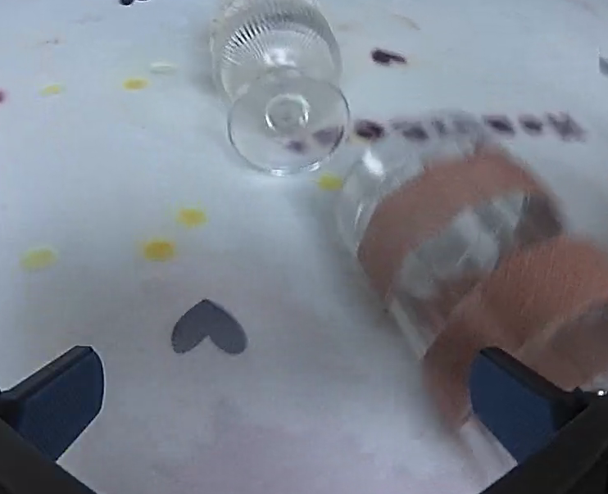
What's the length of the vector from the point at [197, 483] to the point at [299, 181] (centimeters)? 16.9 cm
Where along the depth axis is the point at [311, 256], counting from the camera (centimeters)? 26.8 cm
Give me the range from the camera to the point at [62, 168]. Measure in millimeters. 295 mm
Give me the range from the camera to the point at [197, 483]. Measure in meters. 0.183 m
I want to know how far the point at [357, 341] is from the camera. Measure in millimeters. 236 mm
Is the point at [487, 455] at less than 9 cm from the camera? no
